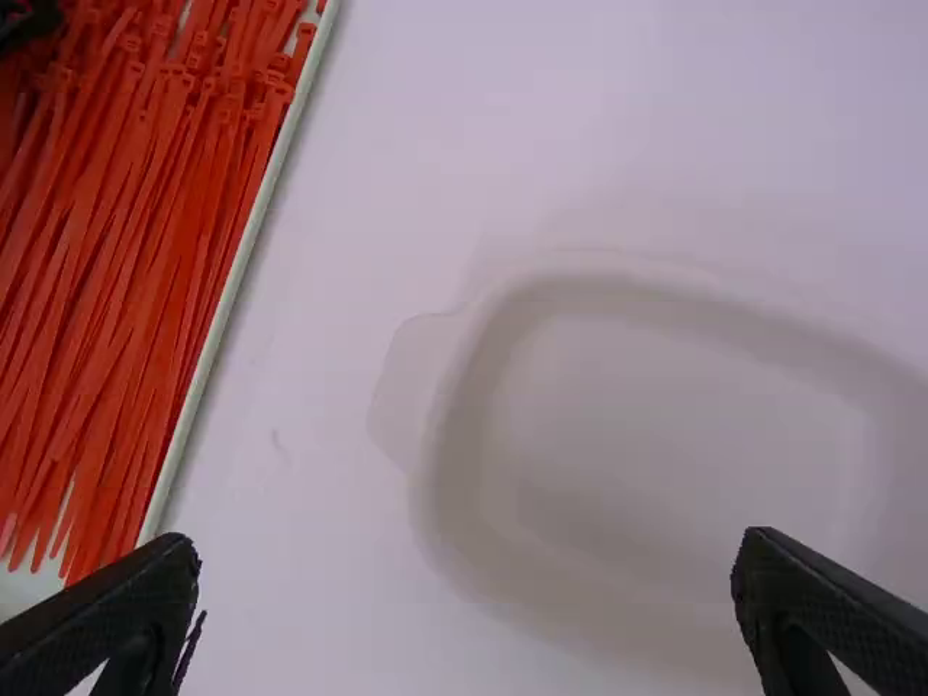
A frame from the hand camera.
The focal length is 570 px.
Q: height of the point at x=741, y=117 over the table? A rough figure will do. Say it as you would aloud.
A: zero inches
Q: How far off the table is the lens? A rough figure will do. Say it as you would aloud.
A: ten inches
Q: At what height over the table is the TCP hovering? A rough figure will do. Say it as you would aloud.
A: six inches
